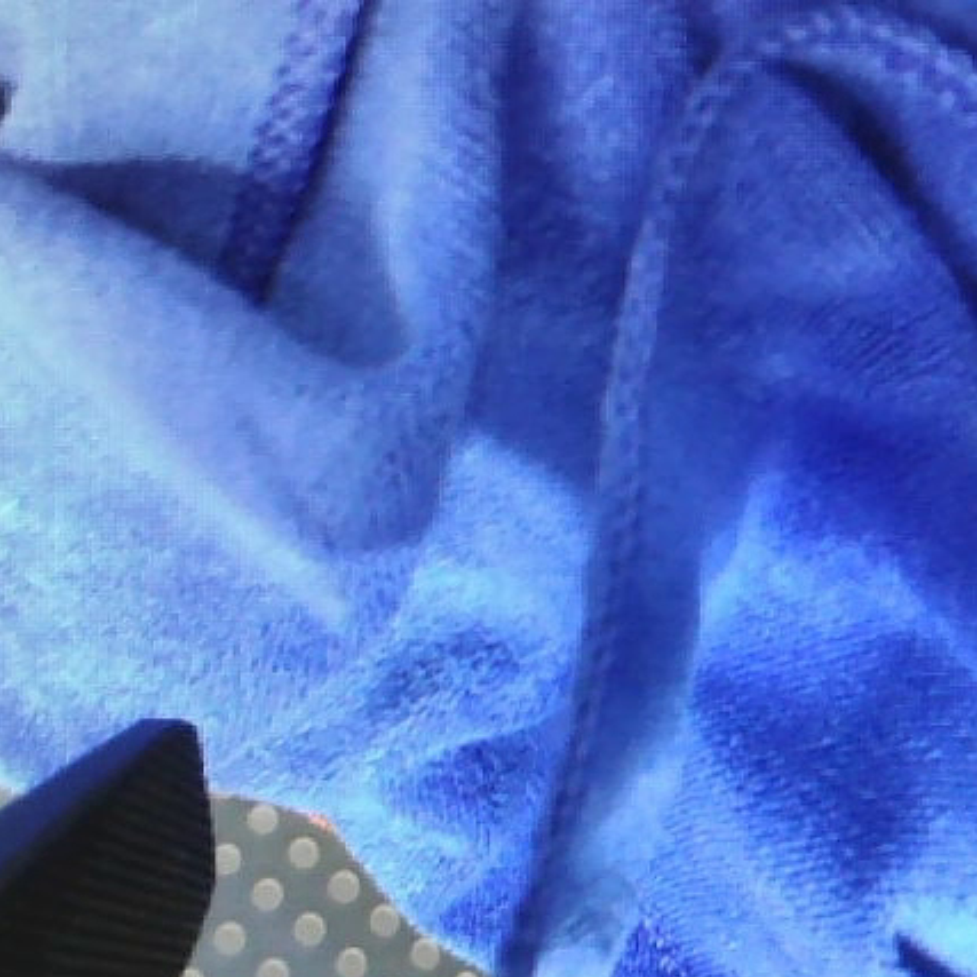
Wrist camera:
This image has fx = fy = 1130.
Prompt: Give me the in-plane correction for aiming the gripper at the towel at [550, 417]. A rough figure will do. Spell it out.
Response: left one centimetre, up three centimetres

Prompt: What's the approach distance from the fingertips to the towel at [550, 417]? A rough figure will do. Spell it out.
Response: three centimetres

